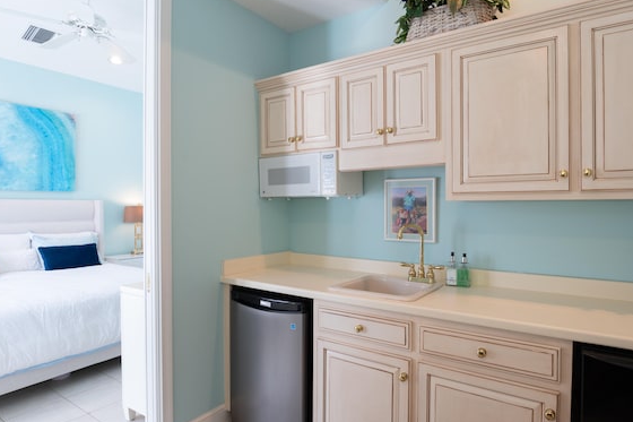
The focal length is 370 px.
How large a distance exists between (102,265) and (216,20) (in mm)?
3127

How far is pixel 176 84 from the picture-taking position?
2056 mm

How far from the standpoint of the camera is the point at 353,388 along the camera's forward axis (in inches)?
68.9

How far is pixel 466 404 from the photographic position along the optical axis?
1.45 metres

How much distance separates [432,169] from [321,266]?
1.01m

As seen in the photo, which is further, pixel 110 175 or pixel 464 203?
pixel 110 175

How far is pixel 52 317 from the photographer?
2.69m

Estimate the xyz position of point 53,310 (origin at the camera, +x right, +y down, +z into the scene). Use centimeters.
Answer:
(-185, 70, 271)

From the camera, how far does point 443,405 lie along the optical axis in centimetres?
150

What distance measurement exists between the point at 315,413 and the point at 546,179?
155cm

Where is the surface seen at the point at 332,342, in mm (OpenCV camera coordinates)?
(83, 643, 1814)

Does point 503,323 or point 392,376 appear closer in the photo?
point 503,323

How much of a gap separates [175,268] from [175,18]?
135 cm

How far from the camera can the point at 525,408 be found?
4.35 ft

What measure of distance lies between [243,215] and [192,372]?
0.97 m

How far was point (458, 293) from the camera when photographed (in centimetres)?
180

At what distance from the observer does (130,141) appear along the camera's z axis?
5.09 metres

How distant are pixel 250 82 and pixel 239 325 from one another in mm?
1547

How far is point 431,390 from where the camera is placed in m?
1.54

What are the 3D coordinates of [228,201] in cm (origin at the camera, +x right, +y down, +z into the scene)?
(-54, -6, 234)

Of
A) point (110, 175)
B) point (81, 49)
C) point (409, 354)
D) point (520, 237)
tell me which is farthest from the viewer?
point (110, 175)

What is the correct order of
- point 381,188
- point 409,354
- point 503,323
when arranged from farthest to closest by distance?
point 381,188
point 409,354
point 503,323
